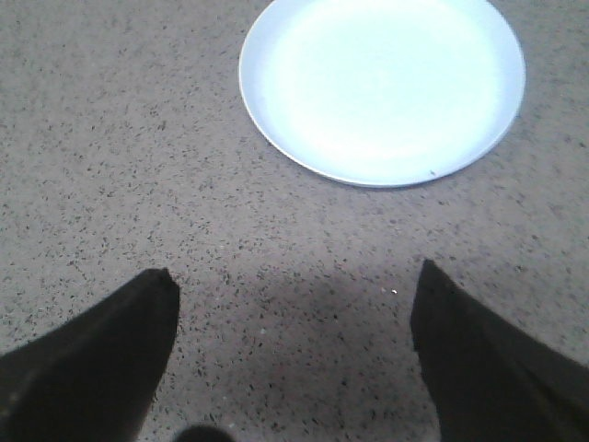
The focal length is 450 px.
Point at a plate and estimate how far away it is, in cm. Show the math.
Location: (377, 92)
Endpoints: (241, 93), (523, 93)
Size in pixels = 523 − 241 = 282 px
Actual size ≈ 18.0 cm
Depth = focal length × actual size ÷ size in pixels = 450 × 18.0 ÷ 282 = 28.7 cm
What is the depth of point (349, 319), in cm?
25.1
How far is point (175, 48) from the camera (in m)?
0.358
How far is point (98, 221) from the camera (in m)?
0.293
